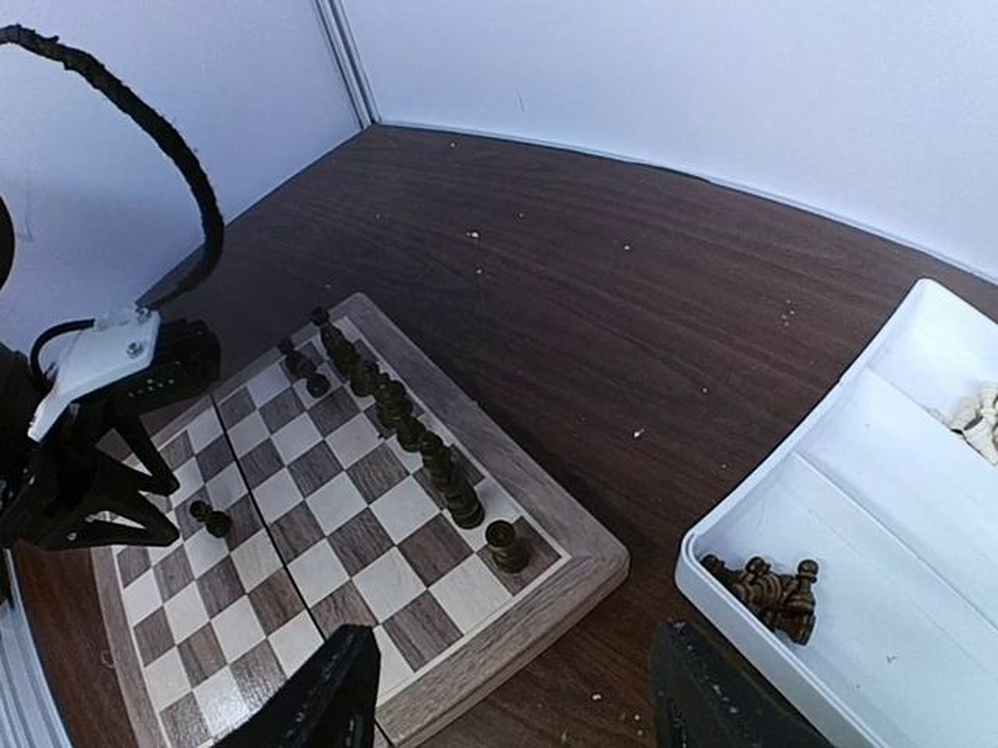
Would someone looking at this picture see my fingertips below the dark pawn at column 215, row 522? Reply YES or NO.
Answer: YES
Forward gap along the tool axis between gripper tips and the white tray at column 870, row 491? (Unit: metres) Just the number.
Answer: 0.132
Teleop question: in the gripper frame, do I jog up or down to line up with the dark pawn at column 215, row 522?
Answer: down
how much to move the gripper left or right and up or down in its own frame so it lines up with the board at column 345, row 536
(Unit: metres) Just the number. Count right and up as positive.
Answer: (-0.089, -0.102)
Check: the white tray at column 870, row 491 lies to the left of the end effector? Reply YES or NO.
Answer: NO
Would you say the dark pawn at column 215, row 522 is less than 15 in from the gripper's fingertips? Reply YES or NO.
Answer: YES
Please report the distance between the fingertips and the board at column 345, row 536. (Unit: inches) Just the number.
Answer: 7.8
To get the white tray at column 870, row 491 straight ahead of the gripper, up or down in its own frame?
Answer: down
